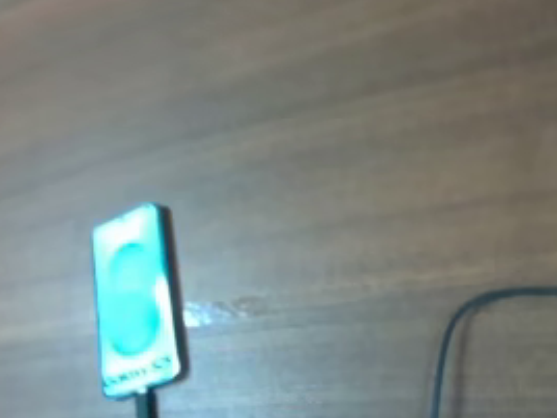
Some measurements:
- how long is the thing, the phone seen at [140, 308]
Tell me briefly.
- That's around 147 millimeters.
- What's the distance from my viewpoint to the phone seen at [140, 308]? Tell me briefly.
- It's about 522 millimeters away.
